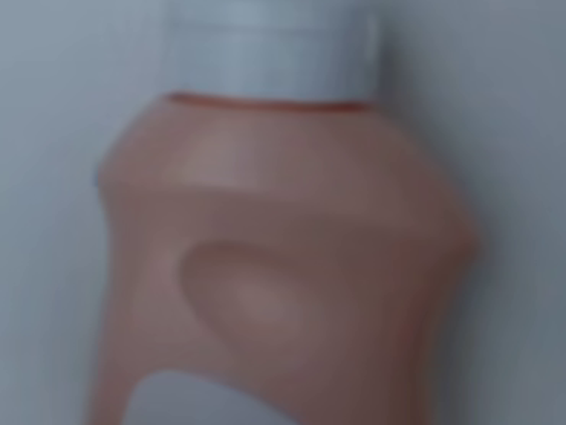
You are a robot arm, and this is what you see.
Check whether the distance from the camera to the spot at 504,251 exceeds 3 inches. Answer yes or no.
yes

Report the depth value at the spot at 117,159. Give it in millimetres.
128

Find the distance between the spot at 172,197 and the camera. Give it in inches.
4.7

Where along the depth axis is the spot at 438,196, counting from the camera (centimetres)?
12.7

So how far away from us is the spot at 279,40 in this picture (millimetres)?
119

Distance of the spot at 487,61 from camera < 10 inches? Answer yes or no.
yes

